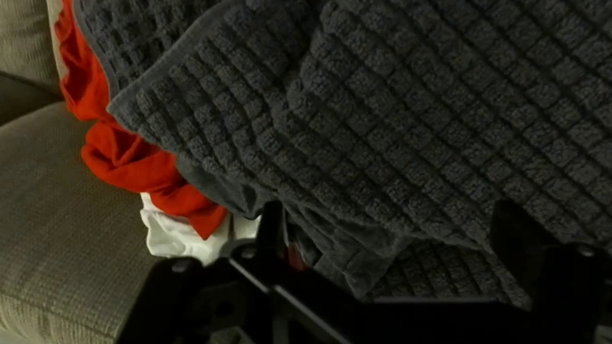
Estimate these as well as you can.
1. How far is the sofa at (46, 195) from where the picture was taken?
Around 20.5 inches
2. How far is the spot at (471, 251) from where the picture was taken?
Around 9.9 inches
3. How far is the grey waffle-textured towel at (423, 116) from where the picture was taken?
Around 7.3 inches
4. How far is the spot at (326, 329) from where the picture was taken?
Around 3.1 inches
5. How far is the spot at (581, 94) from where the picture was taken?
Around 6.5 inches
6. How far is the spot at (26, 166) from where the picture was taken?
Around 22.0 inches
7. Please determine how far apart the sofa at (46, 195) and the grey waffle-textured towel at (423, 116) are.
Around 20.7 inches
